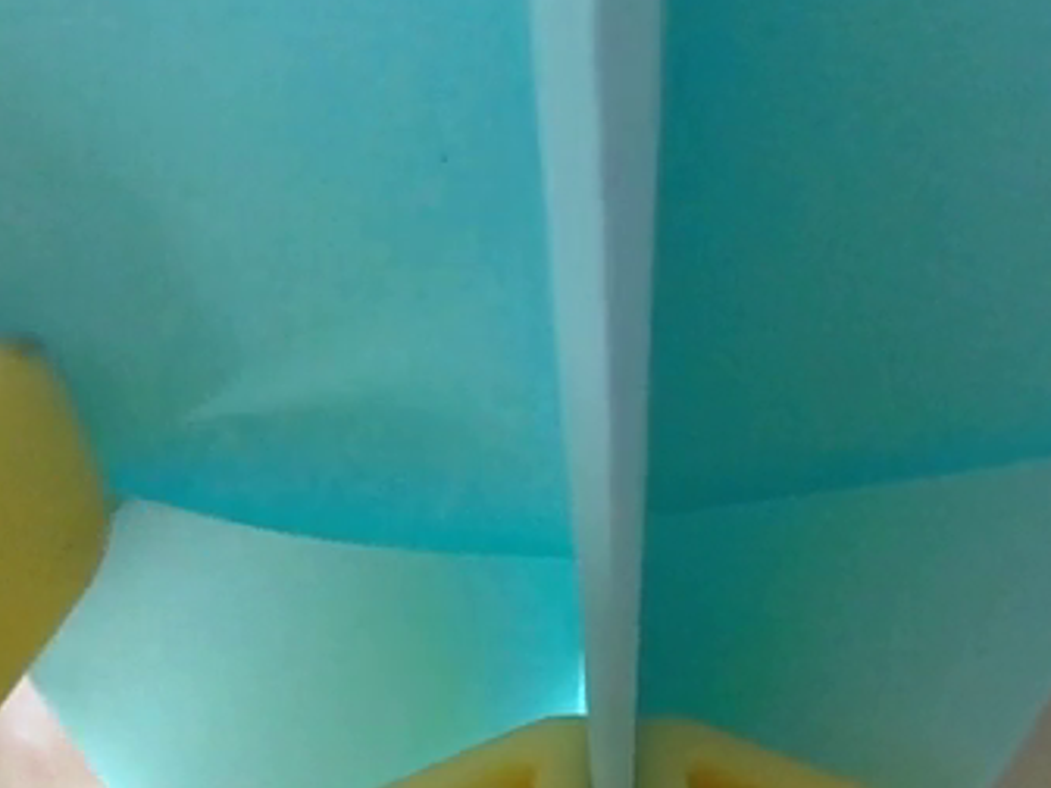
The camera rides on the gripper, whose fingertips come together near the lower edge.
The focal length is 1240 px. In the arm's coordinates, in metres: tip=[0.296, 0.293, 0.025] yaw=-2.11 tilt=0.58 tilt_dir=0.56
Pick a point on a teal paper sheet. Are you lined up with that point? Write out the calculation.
Teal paper sheet: pixel (517, 229)
Going straight down, the gripper lands at: (704, 693)
Offset right in the image: about -0.005 m
Offset up in the image: about 0.042 m
Image right, in the arm's axes = (cos(yaw), sin(yaw)) = (cos(-2.11), sin(-2.11)) = (-0.513, -0.858)
Image up, in the arm's axes = (-sin(yaw), cos(yaw)) = (0.858, -0.513)
Move = offset right * image right + offset up * image up = -0.005 * (-0.513, -0.858) + 0.042 * (0.858, -0.513) = (0.039, -0.017) m
Target = tip + move = (0.296, 0.293) + (0.039, -0.017) = (0.335, 0.276) m
Length of the move = sqrt(0.039^2 + (-0.017)^2) = 0.043 m
Lined up (within 0.02 m)? 0.043 >= 0.02, so no
